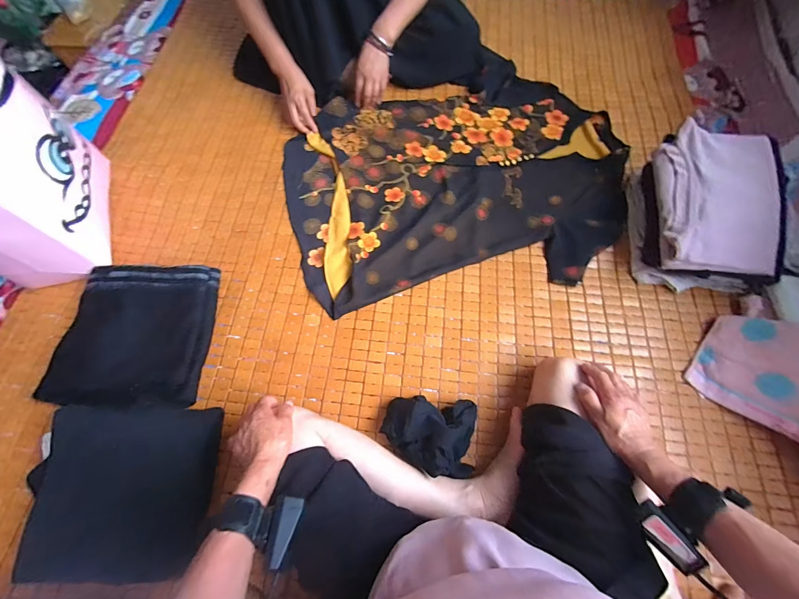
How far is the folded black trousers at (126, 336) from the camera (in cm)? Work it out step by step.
Edge pixels: (33, 397), (220, 271)
True span: about 42.3 cm
Span in the image = sqrt((220 - 33)^2 + (397 - 271)^2) = 225 px
Focal length: about 340 px
Distance = focal length * true span / span in the image = 340 * 42.3 / 225 = 63.9 cm
